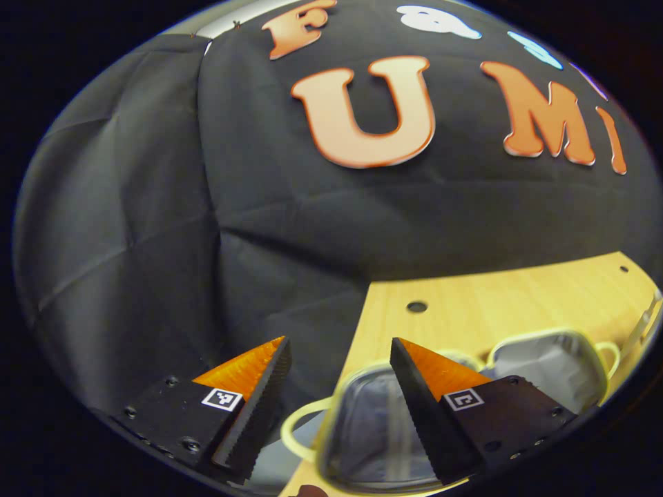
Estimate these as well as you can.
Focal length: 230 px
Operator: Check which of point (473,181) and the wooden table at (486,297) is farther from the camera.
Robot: the wooden table at (486,297)
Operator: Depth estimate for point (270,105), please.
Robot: 0.449 m
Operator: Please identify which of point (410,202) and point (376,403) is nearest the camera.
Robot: point (376,403)
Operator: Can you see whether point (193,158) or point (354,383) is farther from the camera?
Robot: point (193,158)
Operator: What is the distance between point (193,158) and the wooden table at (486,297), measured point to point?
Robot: 1.006 m
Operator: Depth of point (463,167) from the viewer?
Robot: 0.431 m
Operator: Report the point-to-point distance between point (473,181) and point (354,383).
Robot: 0.565 m
